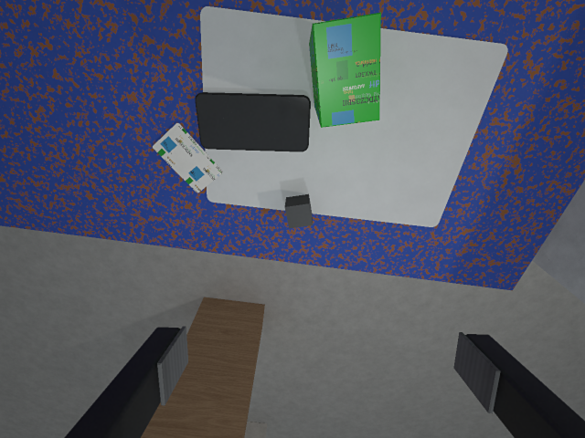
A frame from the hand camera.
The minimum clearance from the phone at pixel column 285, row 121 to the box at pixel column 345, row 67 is 0.004 m.
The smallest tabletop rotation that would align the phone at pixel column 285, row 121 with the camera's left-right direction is 1°.
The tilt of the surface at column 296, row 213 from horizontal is 0°.
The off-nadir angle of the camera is 28°.
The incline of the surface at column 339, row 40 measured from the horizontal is 0°.
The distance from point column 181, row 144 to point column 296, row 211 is 0.181 m.
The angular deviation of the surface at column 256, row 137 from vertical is 90°.
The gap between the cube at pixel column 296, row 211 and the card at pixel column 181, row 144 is 0.097 m.
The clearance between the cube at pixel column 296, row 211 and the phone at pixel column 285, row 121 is 0.064 m.
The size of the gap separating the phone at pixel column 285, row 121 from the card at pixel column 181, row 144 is 0.005 m.
